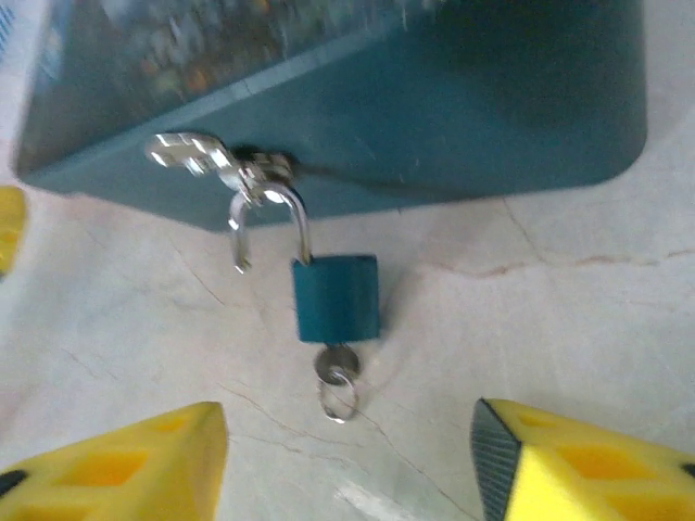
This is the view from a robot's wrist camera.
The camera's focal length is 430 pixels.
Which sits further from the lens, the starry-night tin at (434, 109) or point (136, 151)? point (136, 151)
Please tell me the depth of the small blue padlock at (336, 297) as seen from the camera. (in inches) about 4.6 in
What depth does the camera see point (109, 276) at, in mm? about 243 mm
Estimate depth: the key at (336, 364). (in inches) about 5.2 in
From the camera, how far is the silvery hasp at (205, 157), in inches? about 3.9 in
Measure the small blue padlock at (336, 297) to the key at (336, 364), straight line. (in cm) about 2.6 cm
